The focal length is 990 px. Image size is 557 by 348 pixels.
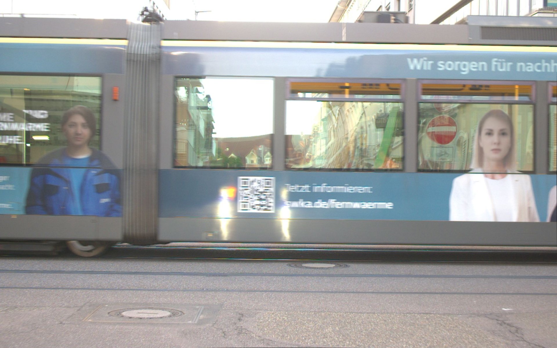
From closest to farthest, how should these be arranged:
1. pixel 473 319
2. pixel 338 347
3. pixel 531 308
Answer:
pixel 338 347
pixel 473 319
pixel 531 308

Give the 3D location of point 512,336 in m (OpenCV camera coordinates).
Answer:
(2.05, 1.43, 8.65)

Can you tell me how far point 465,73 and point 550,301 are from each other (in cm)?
372

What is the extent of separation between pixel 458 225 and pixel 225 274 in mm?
3269

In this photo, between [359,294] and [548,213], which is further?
[548,213]

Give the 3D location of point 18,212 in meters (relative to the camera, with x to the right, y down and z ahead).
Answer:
(-3.48, 0.56, 13.43)

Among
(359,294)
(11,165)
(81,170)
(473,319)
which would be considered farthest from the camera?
(11,165)

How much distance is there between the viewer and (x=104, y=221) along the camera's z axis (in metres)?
13.4

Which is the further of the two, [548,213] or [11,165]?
[11,165]

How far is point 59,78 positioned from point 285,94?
3.90 metres

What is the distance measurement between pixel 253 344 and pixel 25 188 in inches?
251

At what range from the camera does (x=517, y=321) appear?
9.57m

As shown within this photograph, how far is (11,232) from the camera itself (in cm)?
1343

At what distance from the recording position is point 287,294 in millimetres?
11212

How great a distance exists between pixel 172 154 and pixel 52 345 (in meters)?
5.81

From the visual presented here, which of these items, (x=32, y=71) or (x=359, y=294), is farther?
(x=32, y=71)

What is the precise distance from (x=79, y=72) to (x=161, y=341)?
20.4 ft

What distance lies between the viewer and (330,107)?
13.6 m

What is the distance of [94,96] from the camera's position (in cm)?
1345

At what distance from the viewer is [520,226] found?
13.5 m

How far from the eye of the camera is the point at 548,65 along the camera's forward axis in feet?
44.3

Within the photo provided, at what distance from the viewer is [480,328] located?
9.17 m

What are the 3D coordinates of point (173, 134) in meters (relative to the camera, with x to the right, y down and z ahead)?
(-1.39, -0.48, 13.49)
